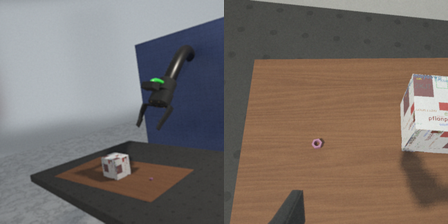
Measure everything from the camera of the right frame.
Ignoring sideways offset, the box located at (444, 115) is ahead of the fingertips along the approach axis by 12.0 centimeters.
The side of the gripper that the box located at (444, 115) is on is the right.
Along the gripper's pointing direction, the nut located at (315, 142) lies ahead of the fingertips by 15.3 centimeters.
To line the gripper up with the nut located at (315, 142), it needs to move 7.4 centimeters left.
